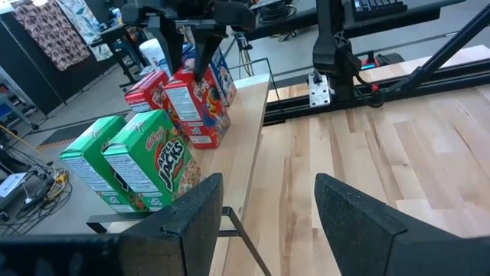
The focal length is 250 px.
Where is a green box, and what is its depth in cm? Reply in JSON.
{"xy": [147, 153], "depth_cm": 25.7}
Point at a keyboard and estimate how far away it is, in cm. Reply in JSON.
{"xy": [373, 11], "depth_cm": 83.9}
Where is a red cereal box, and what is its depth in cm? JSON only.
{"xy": [147, 98], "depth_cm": 37.0}
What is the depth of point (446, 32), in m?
2.472
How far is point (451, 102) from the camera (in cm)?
51.6
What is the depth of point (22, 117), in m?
4.090
